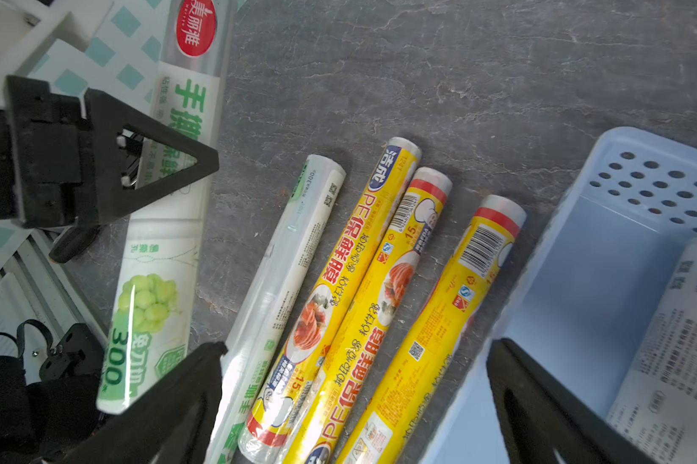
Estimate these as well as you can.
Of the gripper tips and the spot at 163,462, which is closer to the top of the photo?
The gripper tips
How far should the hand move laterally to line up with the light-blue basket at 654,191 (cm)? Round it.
23 centimeters right
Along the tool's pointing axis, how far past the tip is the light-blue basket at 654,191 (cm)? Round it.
About 14 centimeters
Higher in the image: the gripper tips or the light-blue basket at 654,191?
The light-blue basket at 654,191
